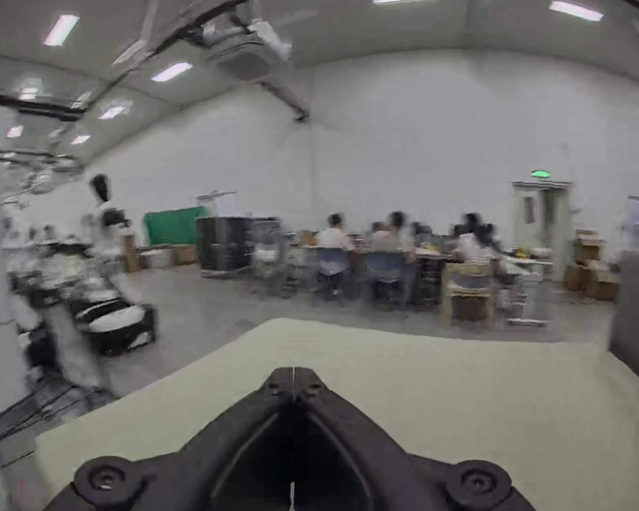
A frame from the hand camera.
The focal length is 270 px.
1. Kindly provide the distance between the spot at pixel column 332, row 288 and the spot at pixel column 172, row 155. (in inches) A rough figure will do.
approx. 306 inches
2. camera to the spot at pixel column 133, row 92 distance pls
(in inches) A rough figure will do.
approx. 231 inches
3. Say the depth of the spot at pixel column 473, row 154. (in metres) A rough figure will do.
approx. 5.08 metres
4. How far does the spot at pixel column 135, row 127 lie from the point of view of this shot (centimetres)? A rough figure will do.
approx. 804 centimetres
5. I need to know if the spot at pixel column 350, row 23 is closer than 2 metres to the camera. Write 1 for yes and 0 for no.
0
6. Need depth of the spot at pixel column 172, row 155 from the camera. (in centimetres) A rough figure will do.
approx. 816 centimetres
